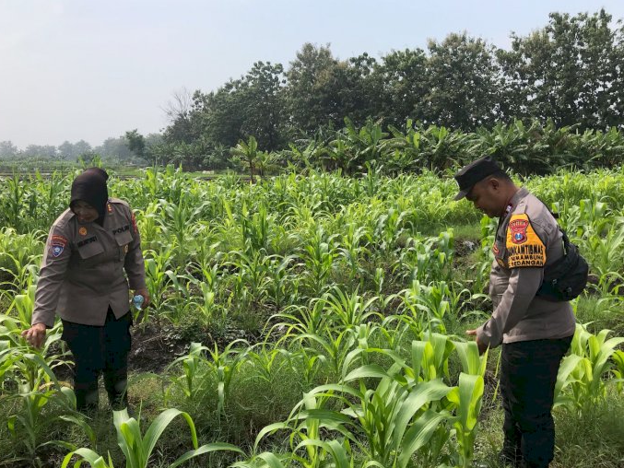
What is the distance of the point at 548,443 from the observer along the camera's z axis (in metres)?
2.09

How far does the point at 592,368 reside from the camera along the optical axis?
8.02 ft

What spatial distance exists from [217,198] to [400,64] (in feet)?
91.4

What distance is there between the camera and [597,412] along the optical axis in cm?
249

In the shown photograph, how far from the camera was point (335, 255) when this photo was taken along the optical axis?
4707 millimetres

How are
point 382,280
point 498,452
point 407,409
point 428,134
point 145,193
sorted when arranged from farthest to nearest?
point 428,134, point 145,193, point 382,280, point 498,452, point 407,409

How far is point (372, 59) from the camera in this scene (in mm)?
34616

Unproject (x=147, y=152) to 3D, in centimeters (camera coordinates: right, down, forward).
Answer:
(-1625, -805, 4920)

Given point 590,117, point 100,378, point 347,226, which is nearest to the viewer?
point 100,378

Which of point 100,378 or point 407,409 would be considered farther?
point 100,378

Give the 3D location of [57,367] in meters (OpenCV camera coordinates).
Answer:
(-1.84, 0.96, 3.64)

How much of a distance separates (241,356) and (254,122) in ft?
130

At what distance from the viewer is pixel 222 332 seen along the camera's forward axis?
3944mm

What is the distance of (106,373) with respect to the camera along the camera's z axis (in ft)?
9.53

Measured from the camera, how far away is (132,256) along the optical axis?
2984mm

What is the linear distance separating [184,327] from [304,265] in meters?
1.64

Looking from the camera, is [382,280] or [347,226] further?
[347,226]

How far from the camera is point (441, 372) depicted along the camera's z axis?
2.24 metres

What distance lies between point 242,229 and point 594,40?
32236 mm

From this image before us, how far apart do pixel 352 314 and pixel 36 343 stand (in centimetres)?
187

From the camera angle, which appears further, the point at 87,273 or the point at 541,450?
the point at 87,273

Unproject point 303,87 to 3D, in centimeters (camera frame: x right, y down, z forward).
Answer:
(-58, -1037, 3495)

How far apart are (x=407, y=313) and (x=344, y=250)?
0.87 meters
